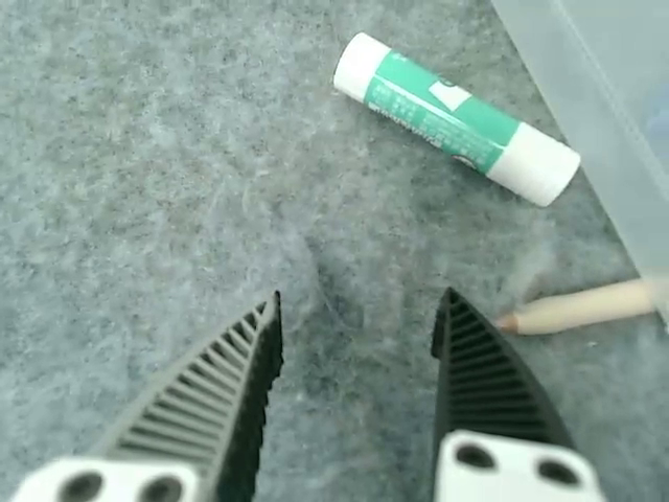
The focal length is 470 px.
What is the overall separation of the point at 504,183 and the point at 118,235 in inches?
4.78

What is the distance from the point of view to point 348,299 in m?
0.146

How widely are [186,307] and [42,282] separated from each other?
0.046 meters

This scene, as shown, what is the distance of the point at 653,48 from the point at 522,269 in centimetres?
9.0

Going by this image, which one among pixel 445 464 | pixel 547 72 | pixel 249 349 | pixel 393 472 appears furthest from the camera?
pixel 547 72

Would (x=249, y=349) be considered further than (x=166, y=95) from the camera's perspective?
No

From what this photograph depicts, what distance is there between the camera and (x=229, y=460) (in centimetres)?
8.0

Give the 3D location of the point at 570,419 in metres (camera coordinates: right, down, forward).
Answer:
(0.069, 0.048, 0.138)

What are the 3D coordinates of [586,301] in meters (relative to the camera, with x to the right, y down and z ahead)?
(0.075, 0.014, 0.140)

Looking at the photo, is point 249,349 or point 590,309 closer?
point 249,349

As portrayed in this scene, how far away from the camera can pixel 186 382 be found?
0.095 m

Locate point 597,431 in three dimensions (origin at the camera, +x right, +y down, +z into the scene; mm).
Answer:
(77, 51, 138)

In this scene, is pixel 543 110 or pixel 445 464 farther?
pixel 543 110

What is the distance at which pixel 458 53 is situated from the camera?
0.161 meters

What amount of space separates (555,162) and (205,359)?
108mm

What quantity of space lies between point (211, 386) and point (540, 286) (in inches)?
4.05

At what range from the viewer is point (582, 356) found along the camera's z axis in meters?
0.142

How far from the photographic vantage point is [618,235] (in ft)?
0.484

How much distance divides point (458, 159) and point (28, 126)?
14.3 cm

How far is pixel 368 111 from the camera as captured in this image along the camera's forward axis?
15.8 centimetres

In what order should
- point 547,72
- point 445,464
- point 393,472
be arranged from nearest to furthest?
point 445,464
point 393,472
point 547,72

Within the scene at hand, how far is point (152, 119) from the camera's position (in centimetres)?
16.0

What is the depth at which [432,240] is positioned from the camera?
149 millimetres
